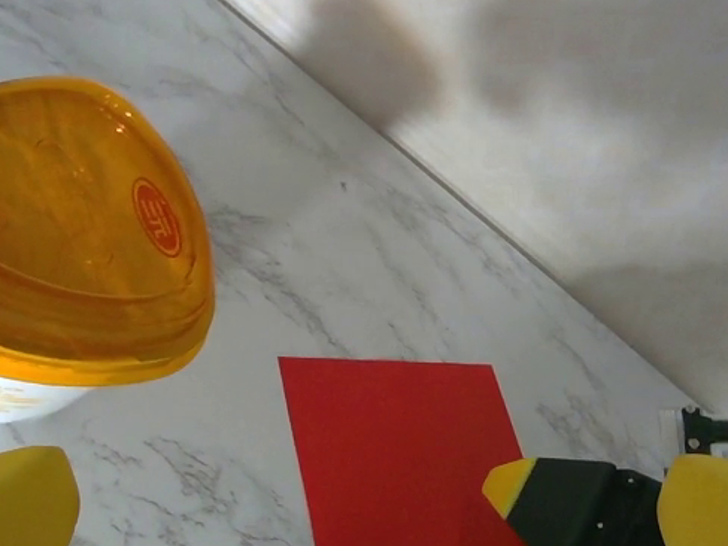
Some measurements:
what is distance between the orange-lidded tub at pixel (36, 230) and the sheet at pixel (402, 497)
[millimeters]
That's roughly 247 mm.
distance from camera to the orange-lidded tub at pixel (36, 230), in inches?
It's about 6.1 in away.
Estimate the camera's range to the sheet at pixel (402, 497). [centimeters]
Its depth is about 32.7 cm.
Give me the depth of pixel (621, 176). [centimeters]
I'd estimate 50.3 cm.
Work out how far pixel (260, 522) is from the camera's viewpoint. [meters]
Estimated at 0.266 m.
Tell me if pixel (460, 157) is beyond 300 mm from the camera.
yep
